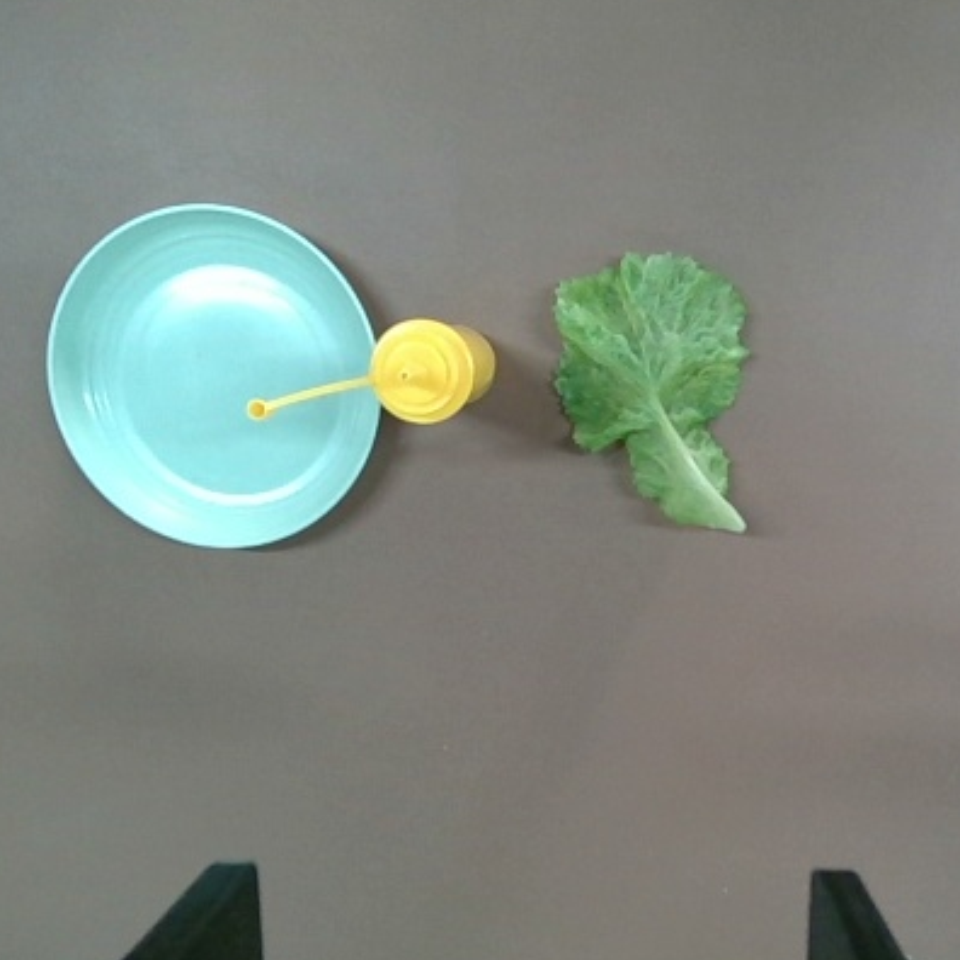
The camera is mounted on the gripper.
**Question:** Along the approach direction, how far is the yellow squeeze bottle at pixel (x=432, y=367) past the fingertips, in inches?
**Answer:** 10.7 inches

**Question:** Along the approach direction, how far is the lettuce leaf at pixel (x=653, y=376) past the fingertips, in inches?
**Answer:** 15.6 inches

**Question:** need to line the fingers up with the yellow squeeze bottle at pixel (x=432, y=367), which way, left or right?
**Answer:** left

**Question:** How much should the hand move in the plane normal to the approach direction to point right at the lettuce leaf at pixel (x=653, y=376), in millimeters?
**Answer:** right 43 millimeters, up 115 millimeters

